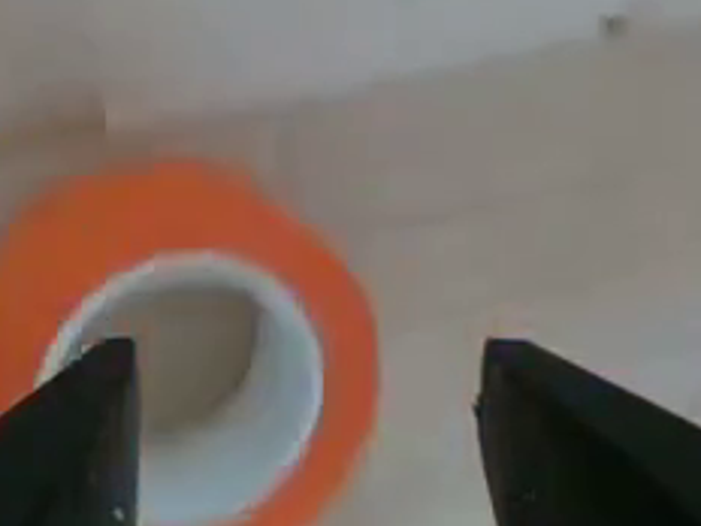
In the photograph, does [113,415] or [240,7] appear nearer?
[113,415]

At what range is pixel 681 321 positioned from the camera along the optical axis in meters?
0.21

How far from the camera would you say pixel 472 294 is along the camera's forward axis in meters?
0.18

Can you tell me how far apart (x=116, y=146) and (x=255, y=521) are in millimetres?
61

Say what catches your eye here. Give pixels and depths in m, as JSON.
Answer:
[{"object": "roll", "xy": [176, 370], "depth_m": 0.163}]

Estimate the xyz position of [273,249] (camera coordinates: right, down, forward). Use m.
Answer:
(-0.011, -0.002, 0.139)

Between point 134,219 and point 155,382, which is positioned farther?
point 155,382

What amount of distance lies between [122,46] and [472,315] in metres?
0.08

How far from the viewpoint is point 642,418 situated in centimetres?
8.8

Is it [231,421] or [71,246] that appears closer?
[71,246]

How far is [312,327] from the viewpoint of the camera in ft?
0.47

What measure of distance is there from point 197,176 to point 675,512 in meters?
0.09

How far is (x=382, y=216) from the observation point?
6.74 inches

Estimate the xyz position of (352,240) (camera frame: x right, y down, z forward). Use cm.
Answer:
(0.0, -0.4, 17.0)

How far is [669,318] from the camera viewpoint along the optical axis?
8.05 inches

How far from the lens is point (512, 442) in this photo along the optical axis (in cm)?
9.9

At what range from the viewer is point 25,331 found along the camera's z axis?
0.13m

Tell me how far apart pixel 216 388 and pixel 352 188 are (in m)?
0.04
